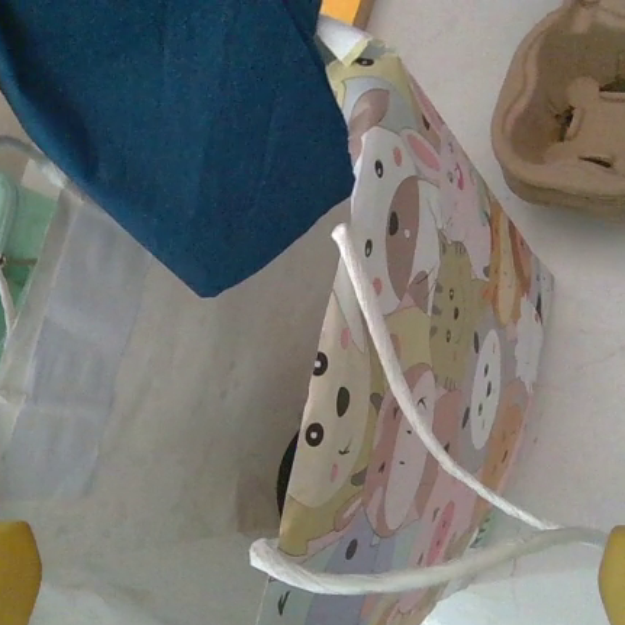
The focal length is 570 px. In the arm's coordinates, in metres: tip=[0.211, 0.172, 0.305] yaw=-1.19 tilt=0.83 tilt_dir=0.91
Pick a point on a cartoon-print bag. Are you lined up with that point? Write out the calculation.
Cartoon-print bag: at (431, 334)
Going straight down, the gripper lands at: (552, 498)
Error right in the image ≈ -0.006 m
Error up in the image ≈ 0.057 m
Image right, in the arm's axes = (cos(yaw), sin(yaw)) = (cos(-1.19), sin(-1.19)) = (0.372, -0.928)
Image up, in the arm's axes = (-sin(yaw), cos(yaw)) = (0.928, 0.372)
Move = error right × image right + error up × image up = -0.006 × (0.372, -0.928) + 0.057 × (0.928, 0.372) = (0.051, 0.027) m
Target = tip + move = (0.211, 0.172) + (0.051, 0.027) = (0.262, 0.199) m
Length of the move = √(0.051² + 0.027²) = 0.058 m
Lined up (within 0.02 m)? 0.058 ≥ 0.02, so no
